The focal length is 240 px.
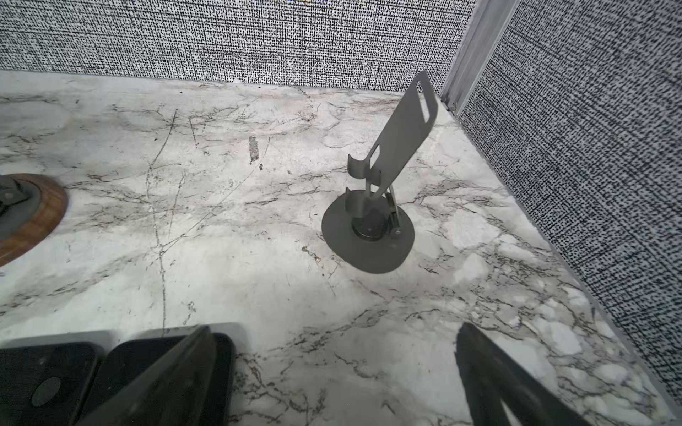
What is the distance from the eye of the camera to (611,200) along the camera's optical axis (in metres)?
0.242

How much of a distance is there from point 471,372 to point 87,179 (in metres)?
0.315

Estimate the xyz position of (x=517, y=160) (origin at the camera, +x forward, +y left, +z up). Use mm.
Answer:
(341, -268, 58)

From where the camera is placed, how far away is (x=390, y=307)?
7.00 inches

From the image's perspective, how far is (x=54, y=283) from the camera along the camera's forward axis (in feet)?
0.534

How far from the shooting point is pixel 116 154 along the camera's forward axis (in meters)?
0.243

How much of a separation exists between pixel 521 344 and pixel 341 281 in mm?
136

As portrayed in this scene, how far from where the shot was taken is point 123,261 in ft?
0.581

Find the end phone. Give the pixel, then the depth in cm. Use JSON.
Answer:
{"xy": [129, 359], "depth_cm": 13.5}

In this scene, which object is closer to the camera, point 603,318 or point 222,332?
point 222,332

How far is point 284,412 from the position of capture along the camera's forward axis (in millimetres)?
135

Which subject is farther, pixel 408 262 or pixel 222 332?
pixel 408 262

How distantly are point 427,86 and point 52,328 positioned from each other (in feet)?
0.861

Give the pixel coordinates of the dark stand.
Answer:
(29,214)

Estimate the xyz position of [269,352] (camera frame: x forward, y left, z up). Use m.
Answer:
(0.152, 0.039, -0.088)

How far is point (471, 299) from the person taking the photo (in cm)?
18.9

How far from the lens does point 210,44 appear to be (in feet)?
1.189

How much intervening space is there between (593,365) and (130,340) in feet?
1.001

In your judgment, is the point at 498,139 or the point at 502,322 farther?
the point at 498,139
